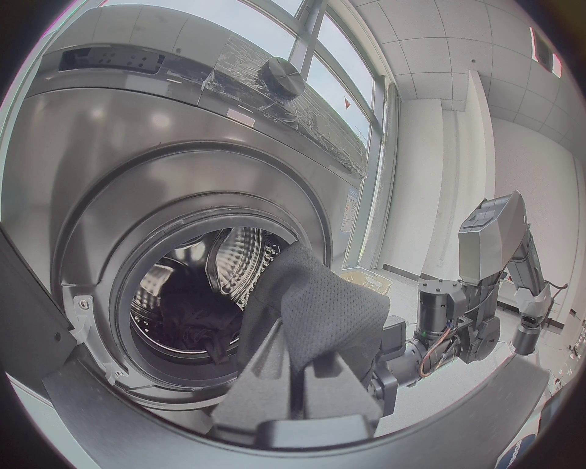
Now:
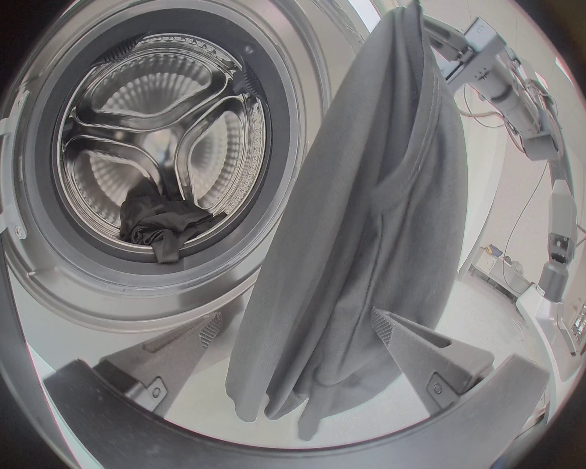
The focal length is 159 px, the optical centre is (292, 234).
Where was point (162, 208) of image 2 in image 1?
[203, 312]
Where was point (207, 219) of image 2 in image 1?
[239, 316]
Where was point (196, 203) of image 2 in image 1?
[222, 292]
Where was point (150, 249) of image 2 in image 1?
[205, 353]
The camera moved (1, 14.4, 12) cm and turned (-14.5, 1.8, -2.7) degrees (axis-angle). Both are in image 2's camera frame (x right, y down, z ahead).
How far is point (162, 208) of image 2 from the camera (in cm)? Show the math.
In image 1: (203, 312)
Lens distortion: too large to triangulate
Depth ≈ 25.3 cm
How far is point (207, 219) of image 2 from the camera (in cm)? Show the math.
In image 1: (239, 316)
Lens distortion: too large to triangulate
Depth ≈ 30.7 cm
